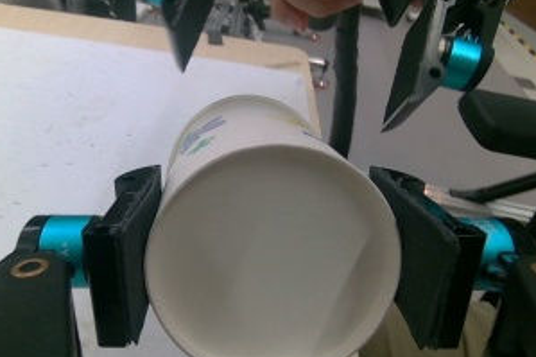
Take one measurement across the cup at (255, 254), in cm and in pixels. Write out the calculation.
Actual size ≈ 5.2 cm
Edge pixels: (176, 341), (343, 159)
Size in pixels = √((343 − 176)² + (341 − 159)²) = 247 px
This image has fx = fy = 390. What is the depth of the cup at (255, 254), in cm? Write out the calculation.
Depth = focal length × actual size ÷ size in pixels = 390 × 5.2 ÷ 247 = 8.2 cm
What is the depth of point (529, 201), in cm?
133.9
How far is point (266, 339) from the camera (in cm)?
8.5
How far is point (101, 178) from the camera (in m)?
0.305
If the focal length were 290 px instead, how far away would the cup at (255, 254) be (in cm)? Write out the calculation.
Depth = focal length × actual size ÷ size in pixels = 290 × 5.2 ÷ 247 = 6.1 cm
